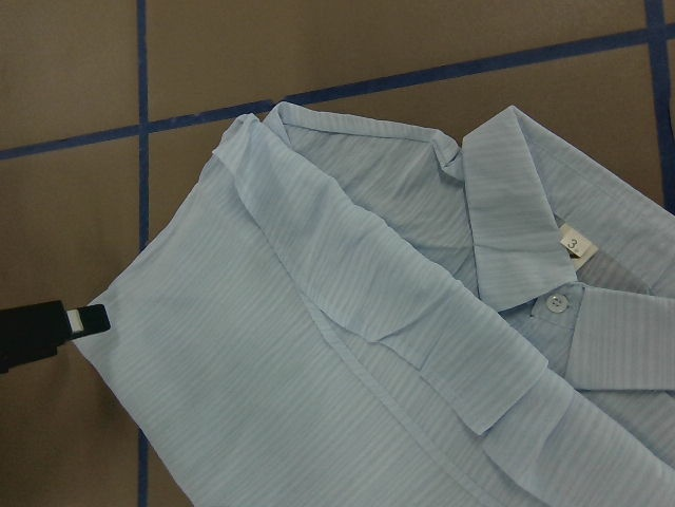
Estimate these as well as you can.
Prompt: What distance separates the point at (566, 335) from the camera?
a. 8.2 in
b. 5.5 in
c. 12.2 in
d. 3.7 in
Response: c.

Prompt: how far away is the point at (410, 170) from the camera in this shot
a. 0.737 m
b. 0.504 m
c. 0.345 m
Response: c.

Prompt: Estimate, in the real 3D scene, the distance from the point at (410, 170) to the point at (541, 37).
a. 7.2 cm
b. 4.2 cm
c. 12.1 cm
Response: c.

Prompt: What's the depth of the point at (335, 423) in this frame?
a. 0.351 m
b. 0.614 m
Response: a.

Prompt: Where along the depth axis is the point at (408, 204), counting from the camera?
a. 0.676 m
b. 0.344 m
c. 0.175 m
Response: b.

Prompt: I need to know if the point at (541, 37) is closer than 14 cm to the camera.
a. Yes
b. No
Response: b.

